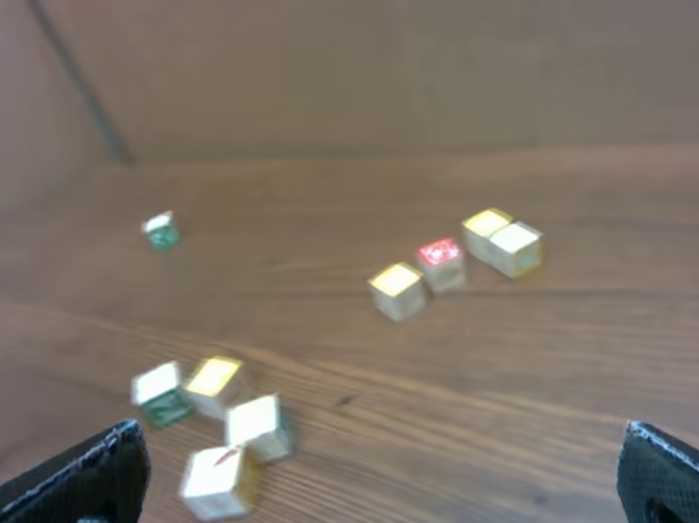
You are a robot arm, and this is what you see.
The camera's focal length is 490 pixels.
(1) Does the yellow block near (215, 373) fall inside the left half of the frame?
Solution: yes
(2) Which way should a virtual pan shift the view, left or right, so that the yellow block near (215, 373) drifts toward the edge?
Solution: right
